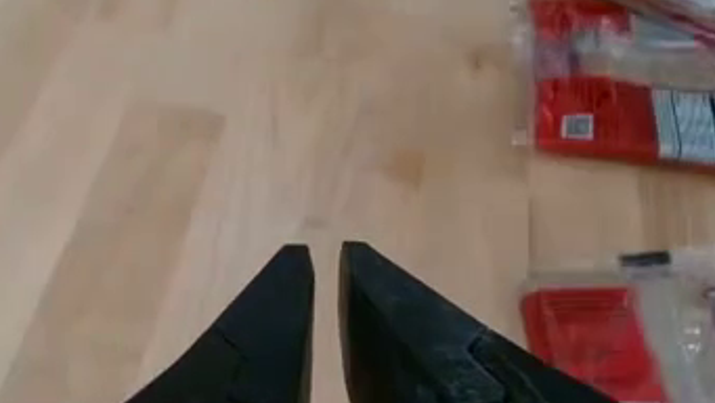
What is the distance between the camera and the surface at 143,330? 25.3 cm.
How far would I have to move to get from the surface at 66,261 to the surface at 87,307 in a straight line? 2.4 cm.
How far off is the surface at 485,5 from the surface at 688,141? 12.3 cm.
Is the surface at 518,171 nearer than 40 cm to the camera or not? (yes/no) Yes.
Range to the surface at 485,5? 37.3 cm.
